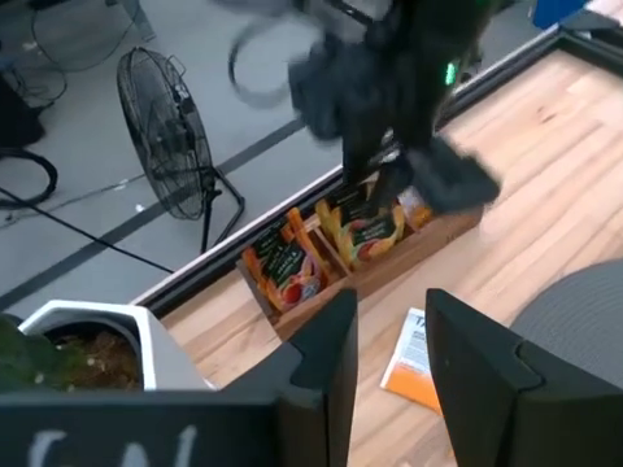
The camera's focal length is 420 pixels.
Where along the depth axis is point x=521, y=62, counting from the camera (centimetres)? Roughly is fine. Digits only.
55

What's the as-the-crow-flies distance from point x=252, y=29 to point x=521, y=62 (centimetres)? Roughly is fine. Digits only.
189

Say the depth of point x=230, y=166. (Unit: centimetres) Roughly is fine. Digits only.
173

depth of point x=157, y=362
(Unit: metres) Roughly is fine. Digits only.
0.27

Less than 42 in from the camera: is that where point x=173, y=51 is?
No

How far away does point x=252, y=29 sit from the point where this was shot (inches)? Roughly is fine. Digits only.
85

